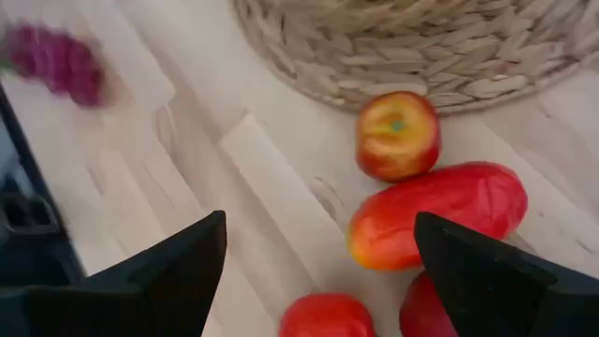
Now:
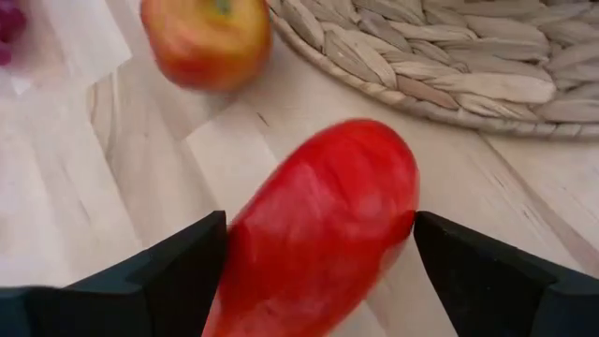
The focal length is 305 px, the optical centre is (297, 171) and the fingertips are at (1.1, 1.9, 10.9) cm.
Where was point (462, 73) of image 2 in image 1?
[375, 84]
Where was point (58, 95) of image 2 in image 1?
[132, 122]
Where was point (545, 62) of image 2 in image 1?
[422, 72]
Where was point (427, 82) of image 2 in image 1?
[357, 91]
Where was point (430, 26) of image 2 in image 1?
[357, 56]
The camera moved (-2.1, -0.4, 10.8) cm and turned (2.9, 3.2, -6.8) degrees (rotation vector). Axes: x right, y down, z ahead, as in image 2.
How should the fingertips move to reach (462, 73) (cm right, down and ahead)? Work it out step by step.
Match in image 1: (375, 84)
Lens distortion: small
Without the rotation = (375, 84) rotated by (-2.9, -3.2, 6.8) degrees = (365, 110)
Shift in x = 365 - 462 = -97 px
Pixels from centre = 365 - 297 = 68 px
Depth = (focal length * move right - pixels from centre * move ahead) / shift = (305 * (-2.1) - 68 * 10.8) / (-97) = (-640.5 - 734.4) / (-97) = -1374.9 / (-97) = 14.2 cm
Right of the camera = (x - centre x) * depth / focal length = (462 - 297) * 14.2 / 305 = 7.7 cm
Down from the camera = (y - centre y) * depth / focal length = (73 - 171) * 14.2 / 305 = -4.6 cm
Offset = (right, down, depth) - fingertips = (7.7, -4.6, 14.2) - (1.1, 1.9, 10.9) = (6.6, -6.5, 3.3) cm
Is that point where the fingertips would close? no
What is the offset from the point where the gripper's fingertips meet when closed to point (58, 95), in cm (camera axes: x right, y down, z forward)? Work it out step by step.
Match in image 1: (132, 122)
Lens distortion: small
Without the rotation = (132, 122) rotated by (-2.9, -3.2, 6.8) degrees = (117, 116)
Shift in x = 117 - 58 = 59 px
Pixels from centre = 117 - 297 = -180 px
Depth = (focal length * move right - pixels from centre * move ahead) / shift = (305 * (-2.1) - (-180) * 10.8) / 59 = (-640.5 - (-1944)) / 59 = 1303.5 / 59 = 22.1 cm
Right of the camera ≈ -17.6 cm
Down from the camera ≈ -5.6 cm
Offset = (right, down, depth) - fingertips = (-17.6, -5.6, 22.1) - (1.1, 1.9, 10.9) = (-18.7, -7.5, 11.2) cm
Is that point where the fingertips would close? no
